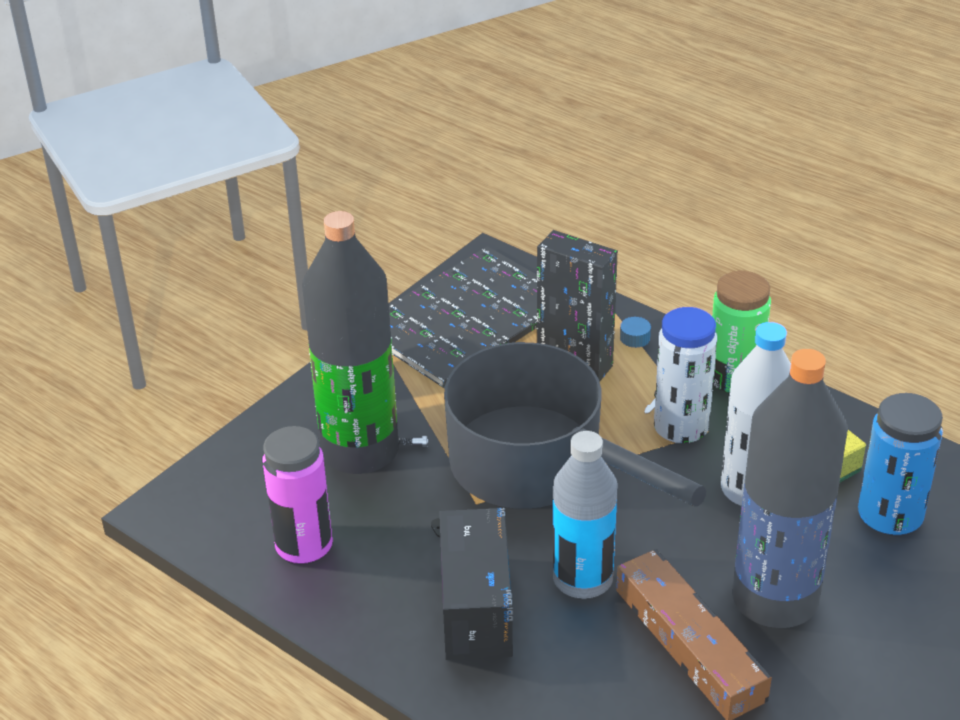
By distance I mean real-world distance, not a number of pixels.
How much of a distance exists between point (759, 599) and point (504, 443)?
0.305 metres

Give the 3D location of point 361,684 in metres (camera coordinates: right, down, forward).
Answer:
(-0.115, 0.314, 1.583)

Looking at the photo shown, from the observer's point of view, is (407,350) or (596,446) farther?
(407,350)

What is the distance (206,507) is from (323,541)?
0.518 feet

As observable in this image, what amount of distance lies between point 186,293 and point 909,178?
1.715 m

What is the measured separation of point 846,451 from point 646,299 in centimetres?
180.2

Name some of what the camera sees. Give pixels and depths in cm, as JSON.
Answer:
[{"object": "pot", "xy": [532, 411], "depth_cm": 187.4}, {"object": "book", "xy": [463, 313], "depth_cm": 200.5}]

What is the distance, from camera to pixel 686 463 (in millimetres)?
1810

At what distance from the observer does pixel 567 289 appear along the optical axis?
1852 millimetres

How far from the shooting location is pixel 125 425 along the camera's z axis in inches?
128.65

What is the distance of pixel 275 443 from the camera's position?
1.632m

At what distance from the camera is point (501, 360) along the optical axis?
1836 millimetres

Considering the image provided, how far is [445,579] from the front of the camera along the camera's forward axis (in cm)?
158.3

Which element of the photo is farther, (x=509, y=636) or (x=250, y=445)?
(x=250, y=445)

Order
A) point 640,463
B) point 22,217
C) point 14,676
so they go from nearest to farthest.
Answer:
point 640,463, point 14,676, point 22,217

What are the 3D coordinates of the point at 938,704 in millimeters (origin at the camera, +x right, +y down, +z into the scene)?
(434, 326, 1549)

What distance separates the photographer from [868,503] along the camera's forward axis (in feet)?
5.606

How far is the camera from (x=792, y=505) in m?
1.516
